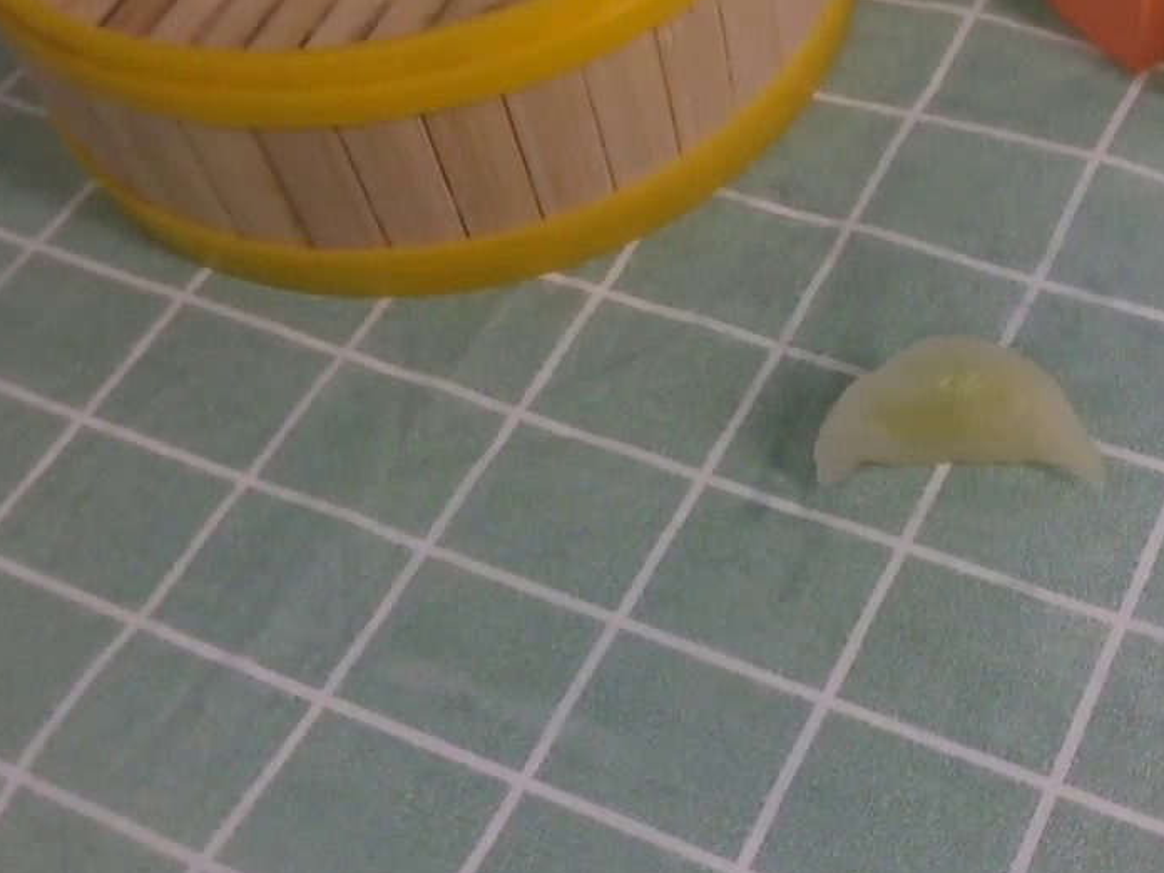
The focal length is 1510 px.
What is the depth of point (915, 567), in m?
0.32
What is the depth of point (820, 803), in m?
0.30
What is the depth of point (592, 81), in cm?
33.7
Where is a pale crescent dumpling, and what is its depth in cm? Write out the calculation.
Location: (955, 405)
Opposite edges: (830, 410), (1072, 409)
Apparent size = sqrt((1072 - 830)**2 + (410 - 409)**2) = 242 px
Actual size ~ 5.0 cm
Distance = focal length * actual size / apparent size = 1510 * 5.0 / 242 = 31.2 cm
